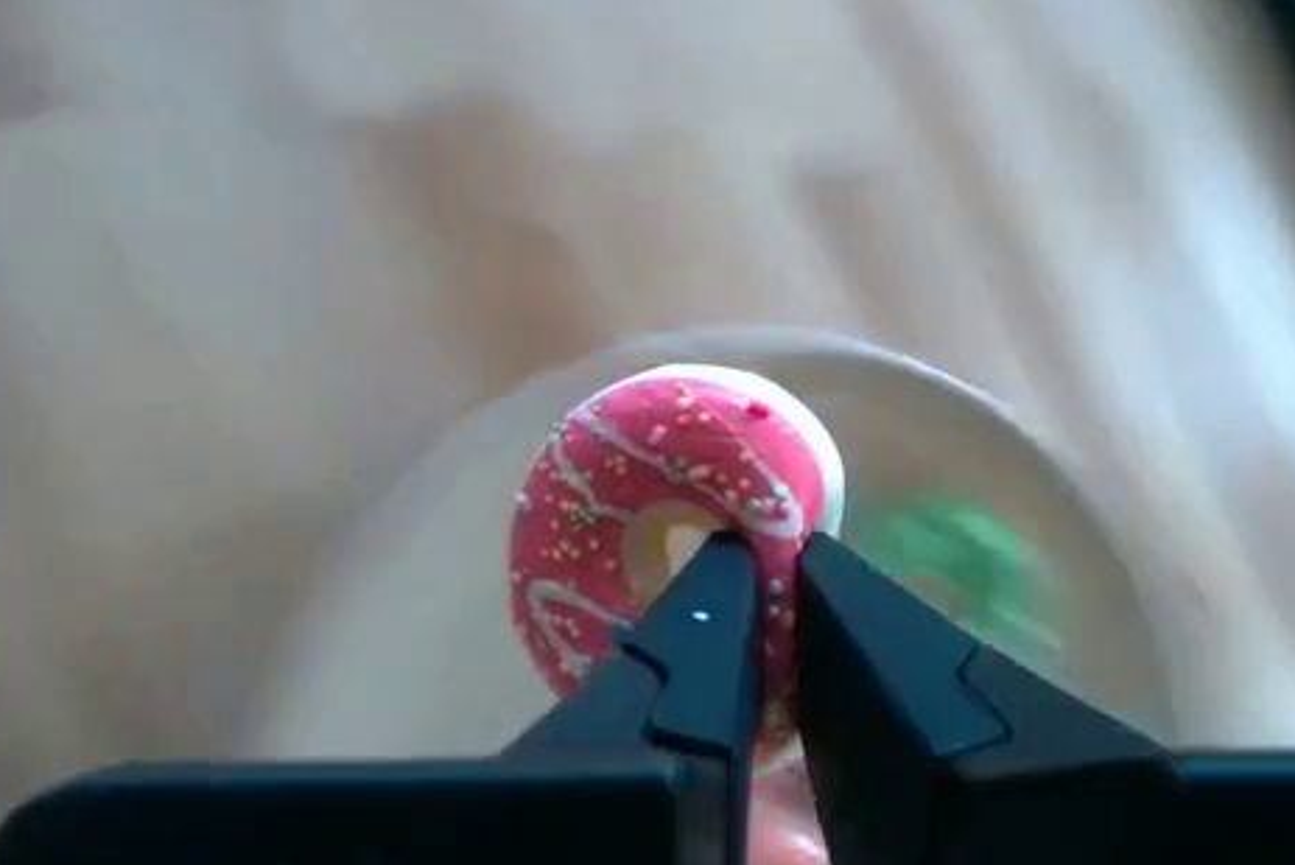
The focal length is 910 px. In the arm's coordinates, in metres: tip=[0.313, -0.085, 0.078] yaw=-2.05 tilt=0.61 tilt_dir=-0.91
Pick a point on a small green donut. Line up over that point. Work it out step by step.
Small green donut: at (966, 555)
Going straight down, the gripper lands at: (628, 573)
Error right in the image: about 0.073 m
Error up in the image: about 0.004 m
Image right, in the arm's axes = (cos(yaw), sin(yaw)) = (cos(-2.05), sin(-2.05)) = (-0.461, -0.887)
Image up, in the arm's axes = (-sin(yaw), cos(yaw)) = (0.887, -0.461)
Move = error right * image right + error up * image up = 0.073 * (-0.461, -0.887) + 0.004 * (0.887, -0.461) = (-0.030, -0.067) m
Goal = tip + move = (0.313, -0.085) + (-0.030, -0.067) = (0.283, -0.152) m
Length of the move = sqrt((-0.030)^2 + (-0.067)^2) = 0.073 m
Lined up before the move (within 0.02 m)? 0.073 >= 0.02, so no
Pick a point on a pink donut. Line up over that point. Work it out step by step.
Pink donut: at (636, 510)
Going straight down, the gripper lands at: (628, 573)
Error right in the image: about -0.018 m
Error up in the image: about 0.006 m
Image right, in the arm's axes = (cos(yaw), sin(yaw)) = (cos(-2.05), sin(-2.05)) = (-0.461, -0.887)
Image up, in the arm's axes = (-sin(yaw), cos(yaw)) = (0.887, -0.461)
Move = error right * image right + error up * image up = -0.018 * (-0.461, -0.887) + 0.006 * (0.887, -0.461) = (0.014, 0.013) m
Goal = tip + move = (0.313, -0.085) + (0.014, 0.013) = (0.327, -0.072) m
Length of the move = sqrt(0.014^2 + 0.013^2) = 0.019 m
Lined up before the move (within 0.02 m)? 0.019 < 0.02, so yes
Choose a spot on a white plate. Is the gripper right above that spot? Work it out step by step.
White plate: at (390, 639)
Going straight down, the gripper lands at: (628, 573)
Error right in the image: about -0.048 m
Error up in the image: about -0.012 m
Image right, in the arm's axes = (cos(yaw), sin(yaw)) = (cos(-2.05), sin(-2.05)) = (-0.461, -0.887)
Image up, in the arm's axes = (-sin(yaw), cos(yaw)) = (0.887, -0.461)
Move = error right * image right + error up * image up = -0.048 * (-0.461, -0.887) + (-0.012) * (0.887, -0.461) = (0.011, 0.048) m
Goal = tip + move = (0.313, -0.085) + (0.011, 0.048) = (0.324, -0.037) m
Length of the move = sqrt(0.011^2 + 0.048^2) = 0.049 m
Lined up (within 0.02 m)? 0.049 >= 0.02, so no
